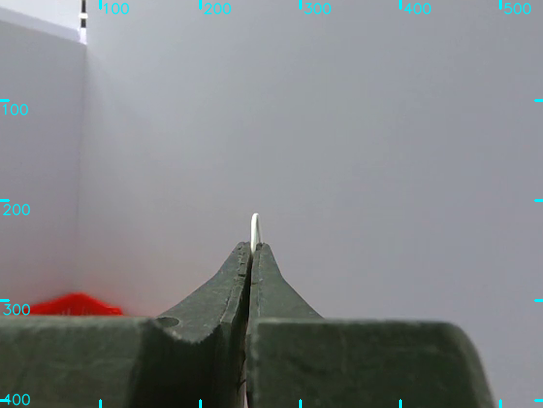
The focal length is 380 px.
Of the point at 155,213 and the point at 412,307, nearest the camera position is the point at 412,307.
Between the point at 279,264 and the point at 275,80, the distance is 36 cm.
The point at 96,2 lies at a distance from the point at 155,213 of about 51 cm.
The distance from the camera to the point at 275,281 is 10 cm.
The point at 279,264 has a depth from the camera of 77 cm.
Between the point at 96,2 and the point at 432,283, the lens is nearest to the point at 432,283.
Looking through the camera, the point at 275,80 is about 73 cm away.
